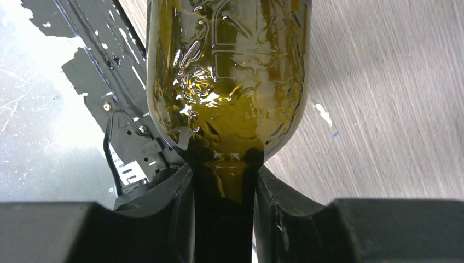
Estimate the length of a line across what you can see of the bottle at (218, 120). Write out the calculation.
Actual span ≈ 7.1 cm
Opposite edges: (153, 120), (299, 122)
Apparent span = sqrt((299 - 153)^2 + (122 - 120)^2) = 146 px
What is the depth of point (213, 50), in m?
0.10
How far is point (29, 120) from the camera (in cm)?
32.5
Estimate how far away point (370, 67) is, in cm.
23.7
